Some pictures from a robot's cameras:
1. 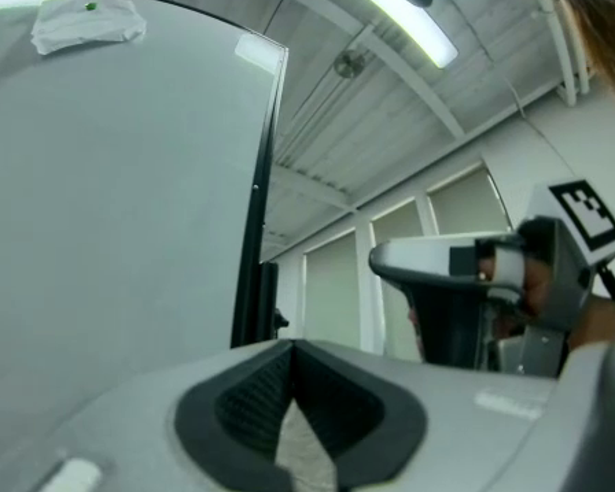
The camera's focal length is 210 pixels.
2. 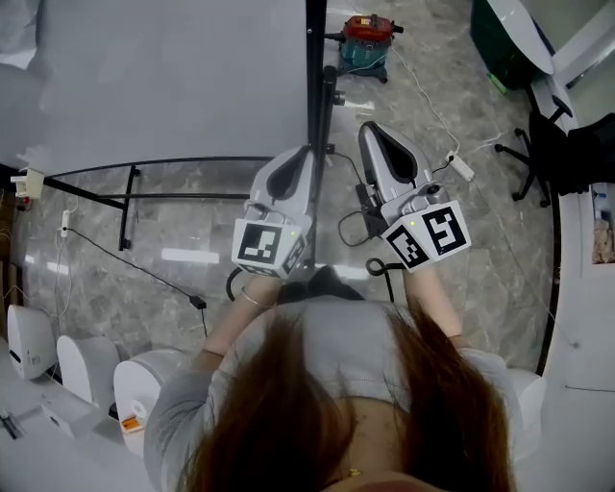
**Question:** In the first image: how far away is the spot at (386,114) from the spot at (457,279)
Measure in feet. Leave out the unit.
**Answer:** 6.6

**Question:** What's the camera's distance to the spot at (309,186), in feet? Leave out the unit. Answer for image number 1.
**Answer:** 8.0

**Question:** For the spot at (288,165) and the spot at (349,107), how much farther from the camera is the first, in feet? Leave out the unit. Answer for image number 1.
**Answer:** 2.2

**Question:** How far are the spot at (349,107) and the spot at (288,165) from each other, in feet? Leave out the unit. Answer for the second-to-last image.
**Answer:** 3.0

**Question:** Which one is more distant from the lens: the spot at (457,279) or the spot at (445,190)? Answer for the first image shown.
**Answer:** spot at (445,190)

